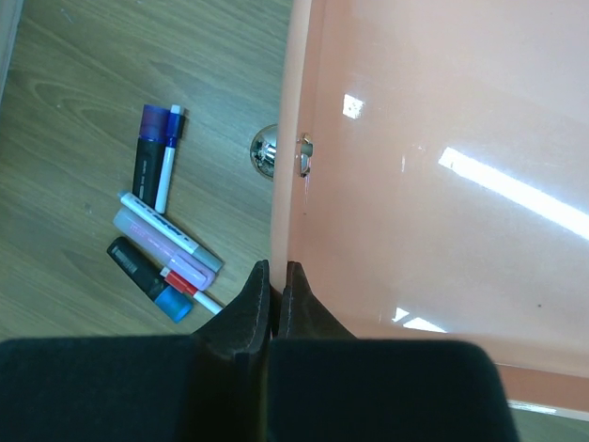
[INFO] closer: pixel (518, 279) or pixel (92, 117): Pixel (518, 279).
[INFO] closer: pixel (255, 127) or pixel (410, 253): Pixel (410, 253).
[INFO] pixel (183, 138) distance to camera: 37.2 cm.
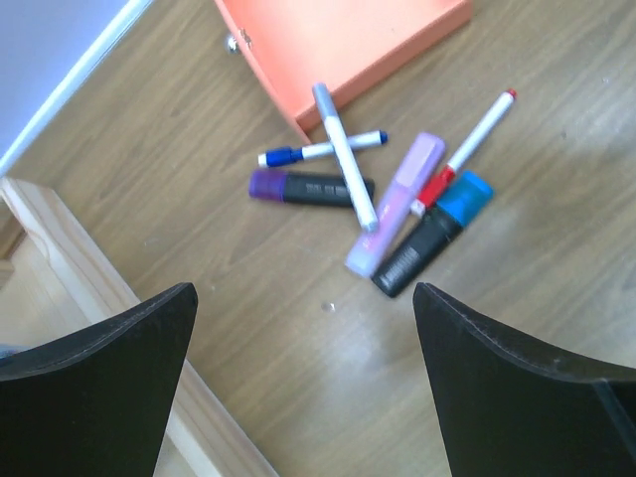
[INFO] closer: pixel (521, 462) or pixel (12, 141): Pixel (521, 462).
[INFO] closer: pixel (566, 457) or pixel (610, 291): Pixel (566, 457).
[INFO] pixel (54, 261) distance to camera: 35.1 cm.
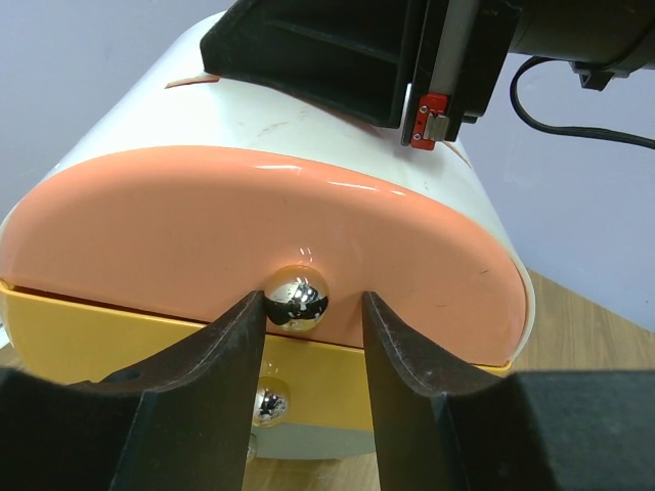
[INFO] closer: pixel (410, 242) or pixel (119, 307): Pixel (410, 242).
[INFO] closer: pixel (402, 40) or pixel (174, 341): Pixel (402, 40).
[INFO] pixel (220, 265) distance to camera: 13.5 cm.
